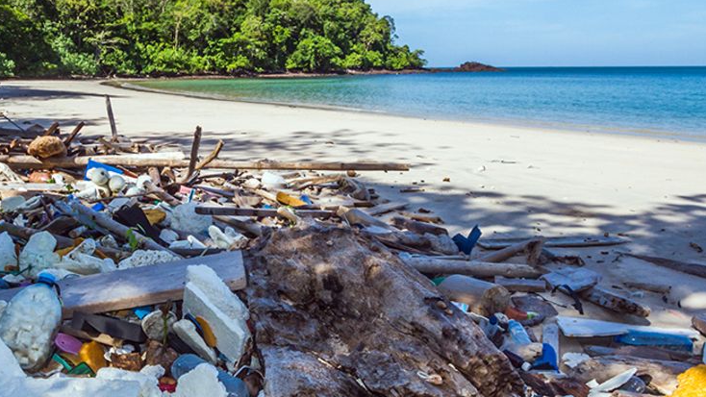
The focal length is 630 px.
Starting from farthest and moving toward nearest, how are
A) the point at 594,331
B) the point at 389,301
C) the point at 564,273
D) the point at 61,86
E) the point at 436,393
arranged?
1. the point at 61,86
2. the point at 564,273
3. the point at 594,331
4. the point at 389,301
5. the point at 436,393

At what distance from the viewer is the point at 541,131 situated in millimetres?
19846

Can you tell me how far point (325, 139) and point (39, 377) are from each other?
12.2 m

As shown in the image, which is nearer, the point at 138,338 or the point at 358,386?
the point at 358,386

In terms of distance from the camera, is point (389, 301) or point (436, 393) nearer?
point (436, 393)

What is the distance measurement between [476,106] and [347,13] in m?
48.3

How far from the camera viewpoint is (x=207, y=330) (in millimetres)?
3471

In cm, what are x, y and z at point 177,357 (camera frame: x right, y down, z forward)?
(-100, 90, 344)

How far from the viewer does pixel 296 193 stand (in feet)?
28.0

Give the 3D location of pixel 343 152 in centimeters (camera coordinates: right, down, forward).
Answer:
(-22, -93, 1301)

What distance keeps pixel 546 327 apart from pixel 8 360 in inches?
134

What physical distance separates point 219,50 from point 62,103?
41.8 metres

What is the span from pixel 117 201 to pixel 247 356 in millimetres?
4026

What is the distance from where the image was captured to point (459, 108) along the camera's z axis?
3316 cm

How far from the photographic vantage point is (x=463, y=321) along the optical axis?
3.30 meters

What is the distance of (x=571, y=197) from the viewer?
9190 mm

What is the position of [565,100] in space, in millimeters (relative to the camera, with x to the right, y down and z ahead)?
(14121, -6484, 44008)

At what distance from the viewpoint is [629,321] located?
497 cm

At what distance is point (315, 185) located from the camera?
30.3 feet

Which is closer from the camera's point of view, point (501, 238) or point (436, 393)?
point (436, 393)

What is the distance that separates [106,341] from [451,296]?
2523mm

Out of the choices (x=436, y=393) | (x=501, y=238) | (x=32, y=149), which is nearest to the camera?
(x=436, y=393)

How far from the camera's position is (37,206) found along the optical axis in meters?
6.36
